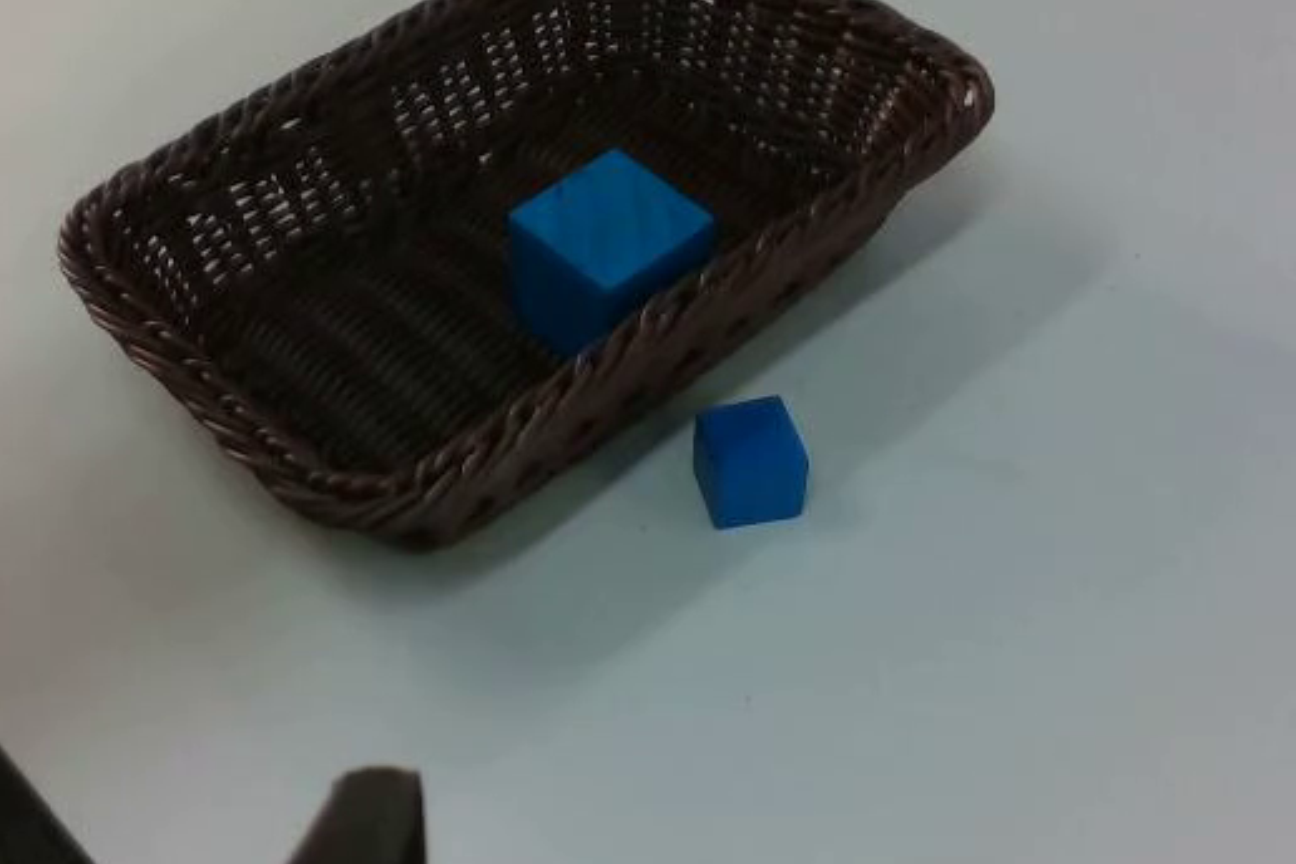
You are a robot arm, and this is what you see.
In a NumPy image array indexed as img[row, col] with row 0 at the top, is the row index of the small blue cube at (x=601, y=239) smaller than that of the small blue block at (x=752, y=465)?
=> Yes.
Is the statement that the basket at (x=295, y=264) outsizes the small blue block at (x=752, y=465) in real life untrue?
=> No.
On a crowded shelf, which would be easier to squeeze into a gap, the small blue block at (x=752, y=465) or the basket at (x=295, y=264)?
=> The small blue block.
